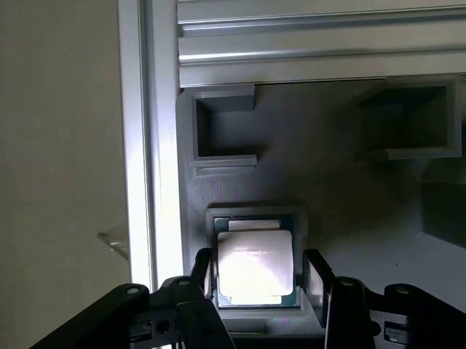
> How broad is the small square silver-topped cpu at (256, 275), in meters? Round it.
About 0.04 m.
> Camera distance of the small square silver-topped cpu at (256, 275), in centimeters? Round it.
16 cm from the camera.
